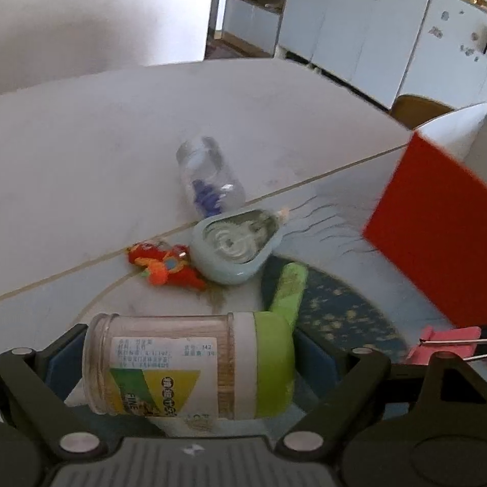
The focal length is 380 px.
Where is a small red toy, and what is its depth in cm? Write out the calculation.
Location: (166, 263)
Opposite edges: (164, 283), (169, 245)
Apparent size = sqrt((169 - 164)^2 + (283 - 245)^2) = 38 px
Physical size ≈ 2.6 cm
Depth = focal length * physical size / apparent size = 380 * 2.6 / 38 = 26.0 cm
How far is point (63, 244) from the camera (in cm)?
26.1
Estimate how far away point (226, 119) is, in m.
0.399
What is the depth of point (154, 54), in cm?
111.1
